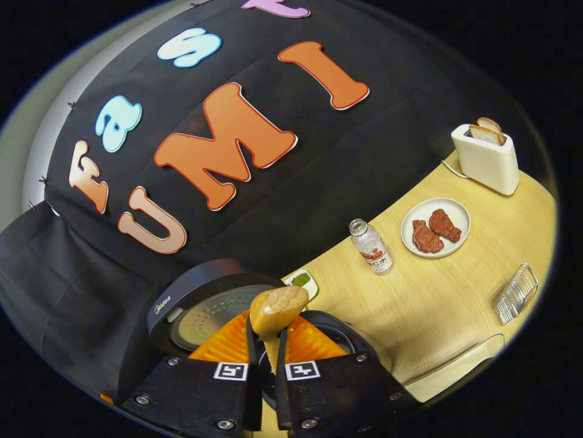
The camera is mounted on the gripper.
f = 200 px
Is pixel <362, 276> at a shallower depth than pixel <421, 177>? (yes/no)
yes
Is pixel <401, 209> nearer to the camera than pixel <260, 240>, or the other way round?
pixel <401, 209>
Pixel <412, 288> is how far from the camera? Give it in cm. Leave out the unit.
38.1
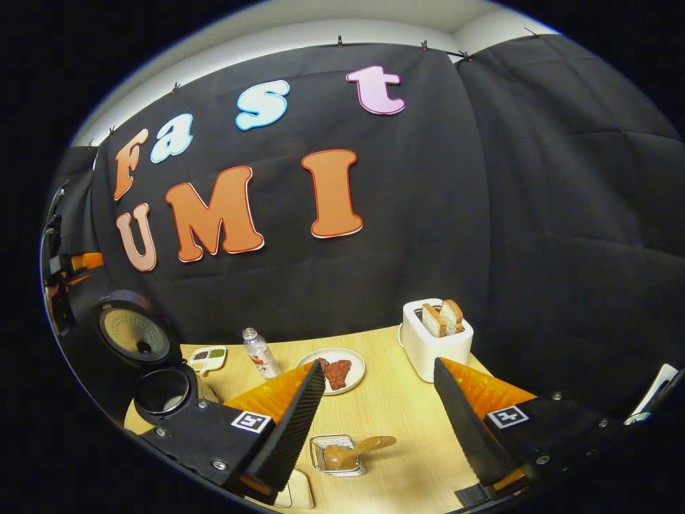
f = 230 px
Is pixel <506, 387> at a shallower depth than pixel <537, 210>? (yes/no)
yes
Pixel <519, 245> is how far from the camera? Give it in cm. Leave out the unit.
61.6
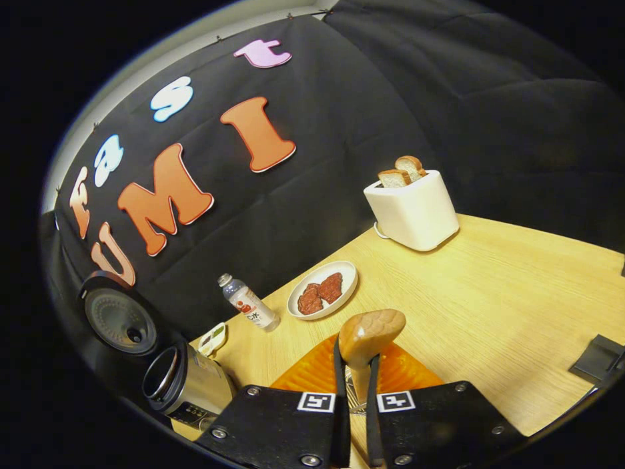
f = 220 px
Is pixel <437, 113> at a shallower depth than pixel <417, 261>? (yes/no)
no
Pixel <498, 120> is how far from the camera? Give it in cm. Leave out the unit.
37.0
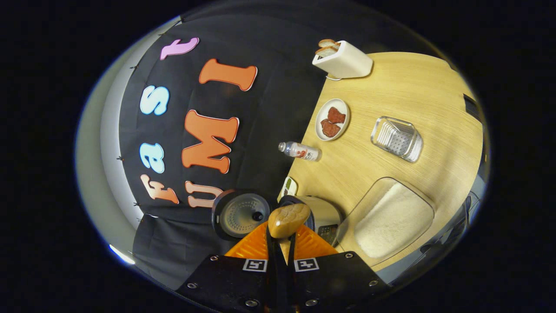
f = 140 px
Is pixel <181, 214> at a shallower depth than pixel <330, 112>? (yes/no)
no
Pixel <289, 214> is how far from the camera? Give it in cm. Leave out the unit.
10.6
